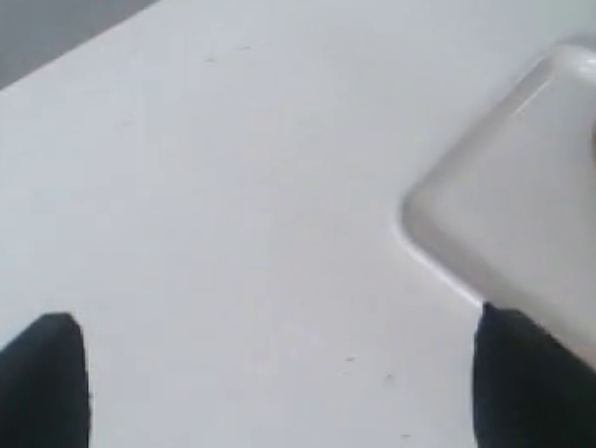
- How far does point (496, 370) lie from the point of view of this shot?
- 11.1 cm
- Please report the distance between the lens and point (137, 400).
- 43.9 cm
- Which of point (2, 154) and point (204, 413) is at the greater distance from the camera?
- point (2, 154)
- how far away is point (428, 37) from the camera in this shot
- 54.7 cm
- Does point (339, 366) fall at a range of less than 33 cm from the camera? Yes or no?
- no
